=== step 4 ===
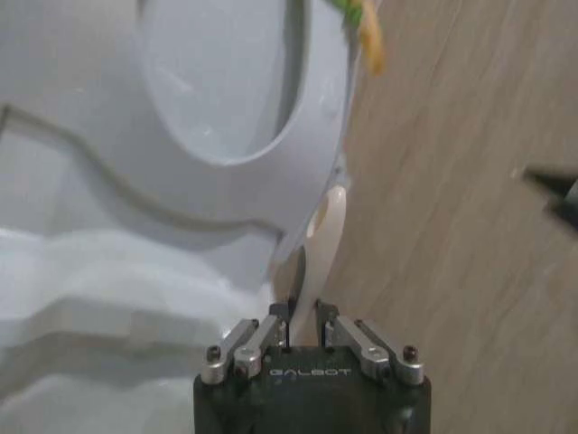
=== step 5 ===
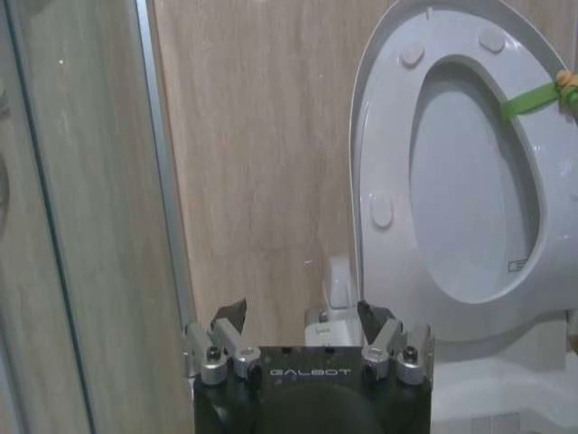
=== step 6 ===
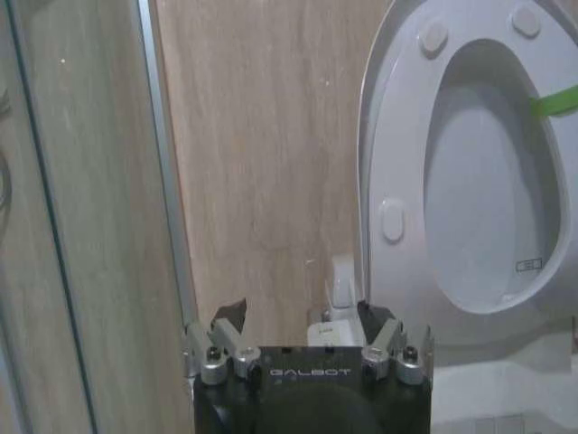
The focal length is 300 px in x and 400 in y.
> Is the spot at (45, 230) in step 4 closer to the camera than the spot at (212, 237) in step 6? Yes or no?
Yes.
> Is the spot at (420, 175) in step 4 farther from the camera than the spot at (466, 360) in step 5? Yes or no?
Yes.
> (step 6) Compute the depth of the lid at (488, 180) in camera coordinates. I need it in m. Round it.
0.49
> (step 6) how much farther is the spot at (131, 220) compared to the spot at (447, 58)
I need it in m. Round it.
0.20
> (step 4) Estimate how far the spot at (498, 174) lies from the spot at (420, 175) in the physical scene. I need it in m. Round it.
0.15
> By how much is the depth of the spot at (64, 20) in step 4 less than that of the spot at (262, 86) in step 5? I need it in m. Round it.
0.51
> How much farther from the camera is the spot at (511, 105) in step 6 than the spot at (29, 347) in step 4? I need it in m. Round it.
0.19
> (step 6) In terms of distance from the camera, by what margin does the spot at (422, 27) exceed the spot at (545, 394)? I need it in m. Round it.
0.07
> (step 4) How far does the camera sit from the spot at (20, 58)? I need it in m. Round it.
0.24
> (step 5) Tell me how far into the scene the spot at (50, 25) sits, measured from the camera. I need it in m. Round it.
0.46
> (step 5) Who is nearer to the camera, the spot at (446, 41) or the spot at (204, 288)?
spot at (446, 41)
